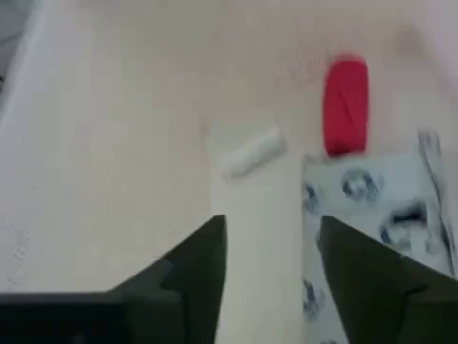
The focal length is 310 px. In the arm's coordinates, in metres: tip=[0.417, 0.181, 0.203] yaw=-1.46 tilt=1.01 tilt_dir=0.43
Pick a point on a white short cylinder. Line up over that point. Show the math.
White short cylinder: pixel (253, 154)
Where the gripper would land: (364, 312)
Error right in the image ≈ -0.084 m
Error up in the image ≈ 0.170 m
Image right, in the arm's axes = (cos(yaw), sin(yaw)) = (cos(-1.46), sin(-1.46)) = (0.111, -0.994)
Image up, in the arm's axes = (-sin(yaw), cos(yaw)) = (0.994, 0.111)
Move = error right × image right + error up × image up = -0.084 × (0.111, -0.994) + 0.170 × (0.994, 0.111) = (0.160, 0.102) m
Goal = tip + move = (0.417, 0.181) + (0.160, 0.102) = (0.577, 0.283) m
Distance to move = √(0.160² + 0.102²) = 0.190 m
Lined up before moving (within 0.02 m)? 0.190 ≥ 0.02, so no
